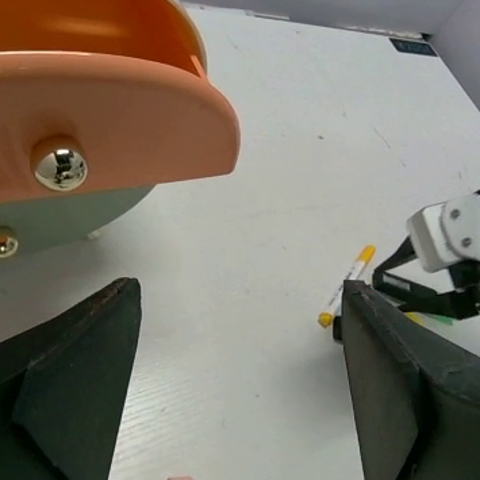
the depth at the metal knob at [61, 165], in millimeters? Just the number. -> 211
Would a 40 millimetres slot accommodate the metal knob at [61, 165] widthwise? (Y/N) -> Y.
